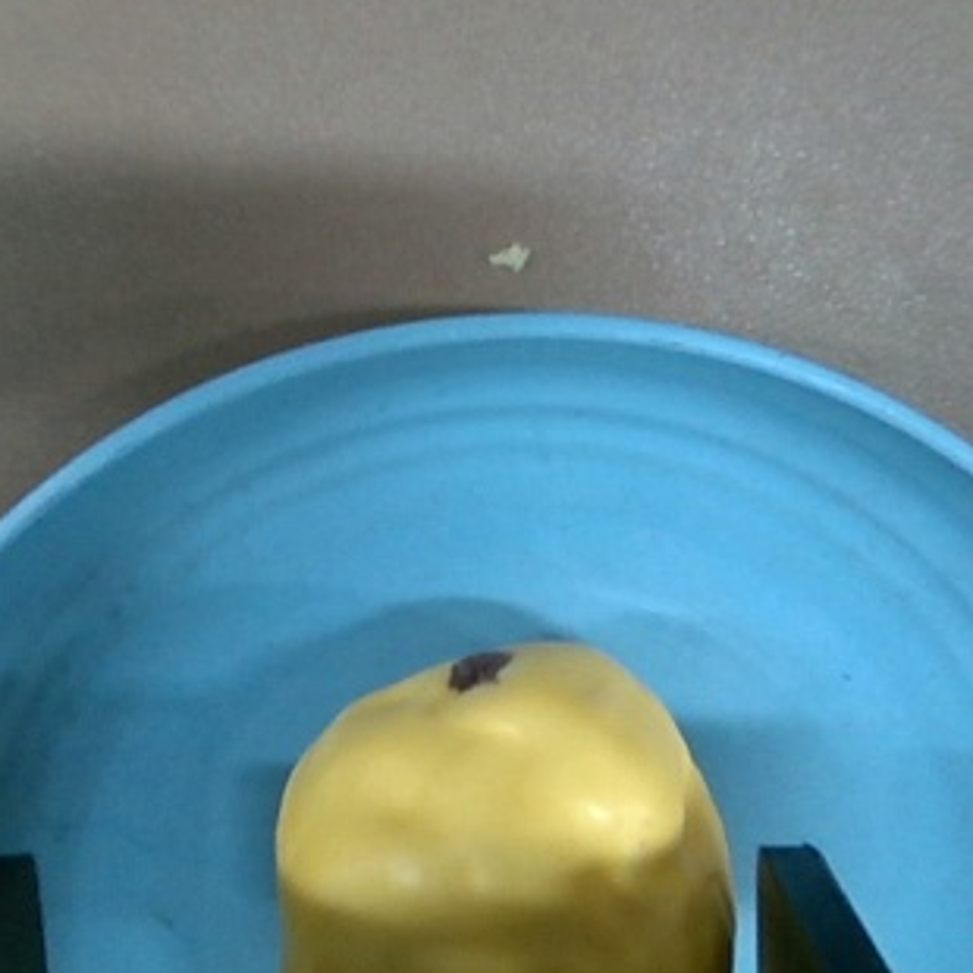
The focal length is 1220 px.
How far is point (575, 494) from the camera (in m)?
0.17
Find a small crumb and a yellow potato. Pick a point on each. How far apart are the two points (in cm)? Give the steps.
Small crumb: at (506, 255), depth ≈ 16.7 cm
Yellow potato: at (506, 936), depth ≈ 13.6 cm
Gap across the image ≈ 8.1 cm
Depth gap = 16.7 - 13.6 = 3.1 cm
Distance = sqrt(gap across the image^2 + depth gap^2) = sqrt(8.1^2 + 3.1^2) = 8.7 cm
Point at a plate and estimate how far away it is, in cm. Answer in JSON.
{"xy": [506, 466], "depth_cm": 16.4}
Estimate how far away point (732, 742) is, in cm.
17.1
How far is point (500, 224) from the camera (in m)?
0.17
